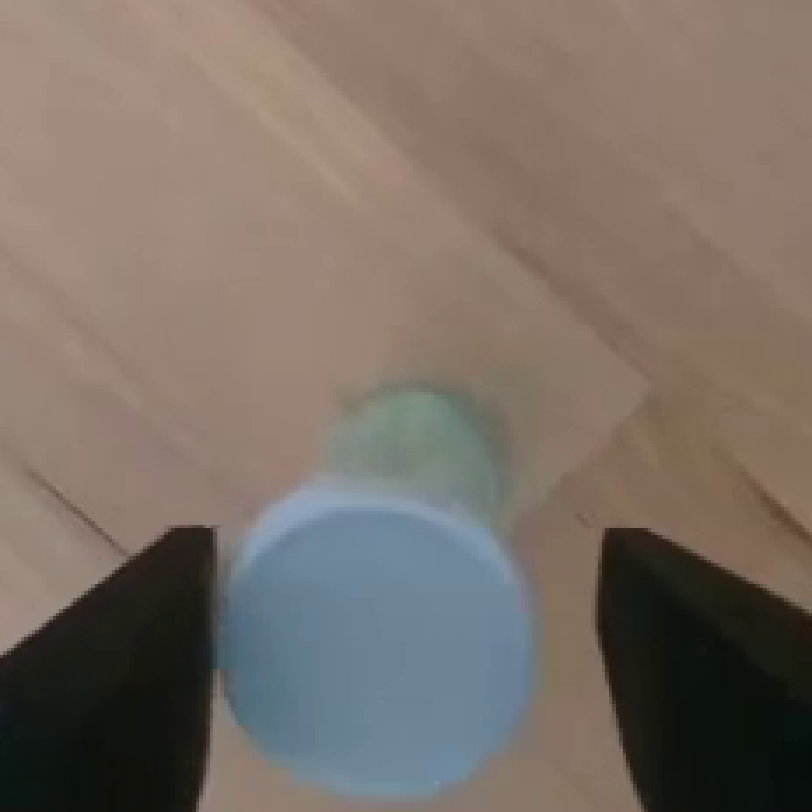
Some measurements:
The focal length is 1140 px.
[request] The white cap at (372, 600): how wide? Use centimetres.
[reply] 2.5 cm
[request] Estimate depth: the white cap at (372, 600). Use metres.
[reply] 0.093 m
